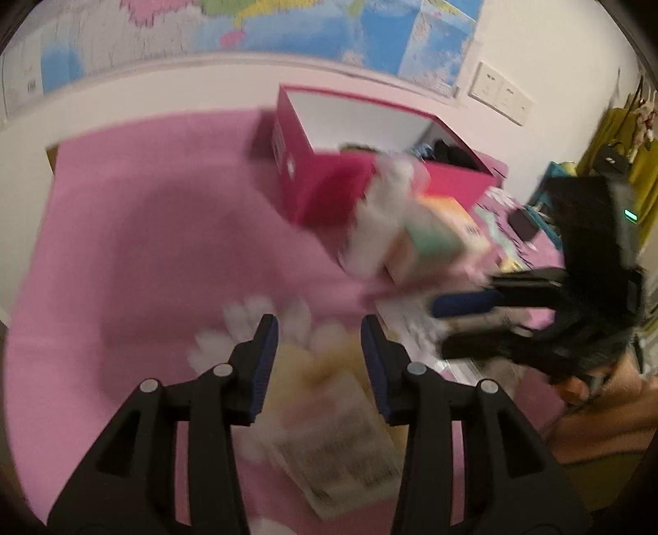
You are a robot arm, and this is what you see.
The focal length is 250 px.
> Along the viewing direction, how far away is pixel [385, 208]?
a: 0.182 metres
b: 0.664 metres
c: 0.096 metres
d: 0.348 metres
a
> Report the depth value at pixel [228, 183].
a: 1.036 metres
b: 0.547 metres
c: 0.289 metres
c
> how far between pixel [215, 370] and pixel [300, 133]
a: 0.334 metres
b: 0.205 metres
b
